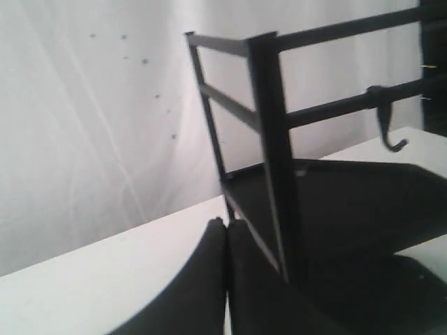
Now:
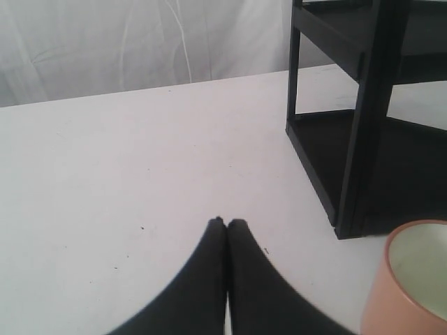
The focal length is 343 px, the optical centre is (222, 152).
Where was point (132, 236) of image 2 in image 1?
out of view
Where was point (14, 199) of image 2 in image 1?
out of view
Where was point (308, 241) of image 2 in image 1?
out of view
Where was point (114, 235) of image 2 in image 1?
out of view
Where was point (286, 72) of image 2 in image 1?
hidden
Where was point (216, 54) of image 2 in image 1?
[161, 185]
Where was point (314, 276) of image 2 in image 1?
out of view
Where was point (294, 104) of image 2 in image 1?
hidden
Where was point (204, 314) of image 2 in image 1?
on the gripper
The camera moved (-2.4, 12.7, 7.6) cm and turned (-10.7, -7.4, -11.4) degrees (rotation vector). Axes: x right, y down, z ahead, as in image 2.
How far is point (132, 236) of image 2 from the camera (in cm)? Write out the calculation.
Match in image 1: out of view, so can't triangulate
Estimated depth ≈ 34.7 cm
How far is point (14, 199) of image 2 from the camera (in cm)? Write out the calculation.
Match in image 1: out of view, so can't triangulate
Estimated depth ≈ 41.2 cm
